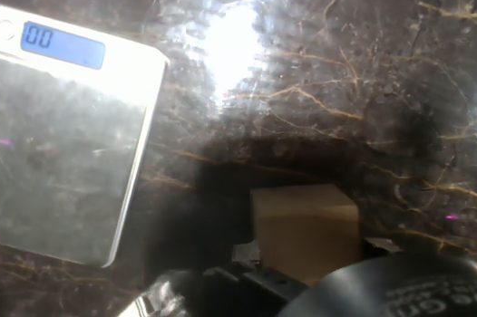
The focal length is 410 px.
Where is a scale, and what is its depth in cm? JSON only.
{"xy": [54, 81], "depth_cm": 21.9}
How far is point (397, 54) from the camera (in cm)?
23.3
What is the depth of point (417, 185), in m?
0.24
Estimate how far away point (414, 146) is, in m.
0.24
